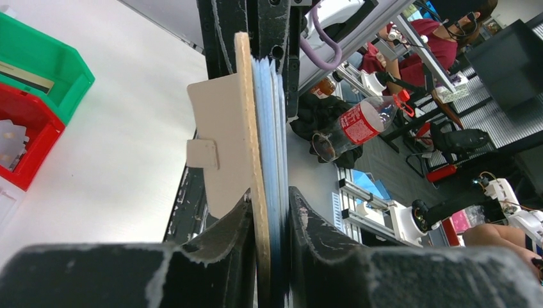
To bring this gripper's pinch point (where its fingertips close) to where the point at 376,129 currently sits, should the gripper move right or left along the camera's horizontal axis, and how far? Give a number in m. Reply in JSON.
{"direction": "right", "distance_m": 0.281}

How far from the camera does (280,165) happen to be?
111mm

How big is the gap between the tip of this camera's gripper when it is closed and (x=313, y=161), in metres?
0.762

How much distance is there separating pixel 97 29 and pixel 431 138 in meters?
4.037

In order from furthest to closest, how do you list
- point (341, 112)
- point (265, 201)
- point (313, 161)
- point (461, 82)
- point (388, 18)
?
point (461, 82) > point (341, 112) > point (313, 161) > point (388, 18) > point (265, 201)

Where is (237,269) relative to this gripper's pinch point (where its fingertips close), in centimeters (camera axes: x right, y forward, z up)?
(-0.8, -7.6, -1.2)

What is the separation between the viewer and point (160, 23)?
0.783 meters

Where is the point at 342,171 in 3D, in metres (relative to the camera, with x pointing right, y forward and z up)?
(0.233, 0.980, -0.060)

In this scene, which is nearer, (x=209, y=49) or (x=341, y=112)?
(x=209, y=49)

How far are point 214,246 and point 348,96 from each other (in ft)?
4.486

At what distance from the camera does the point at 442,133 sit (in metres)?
3.621

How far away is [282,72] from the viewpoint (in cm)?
20.2

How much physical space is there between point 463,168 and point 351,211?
3.631 meters

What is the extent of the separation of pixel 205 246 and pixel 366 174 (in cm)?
249.2

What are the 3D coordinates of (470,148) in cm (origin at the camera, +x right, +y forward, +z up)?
(243.5, 344.2, 7.7)

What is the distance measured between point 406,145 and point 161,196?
4.088m

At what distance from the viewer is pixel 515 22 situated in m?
3.418

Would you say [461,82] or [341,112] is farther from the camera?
[461,82]

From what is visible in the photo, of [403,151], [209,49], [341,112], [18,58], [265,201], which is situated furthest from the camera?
[403,151]

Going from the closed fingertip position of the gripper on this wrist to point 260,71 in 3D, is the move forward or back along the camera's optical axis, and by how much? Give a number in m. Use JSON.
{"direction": "back", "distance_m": 0.049}

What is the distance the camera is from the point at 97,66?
1.850ft

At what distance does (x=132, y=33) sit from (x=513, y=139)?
4136 mm

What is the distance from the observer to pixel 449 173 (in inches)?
149.73

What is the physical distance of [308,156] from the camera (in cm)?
89.3

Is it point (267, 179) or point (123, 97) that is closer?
point (267, 179)

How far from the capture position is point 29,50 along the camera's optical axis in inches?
17.97

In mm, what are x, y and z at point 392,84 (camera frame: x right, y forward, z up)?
(619, 1477, 375)
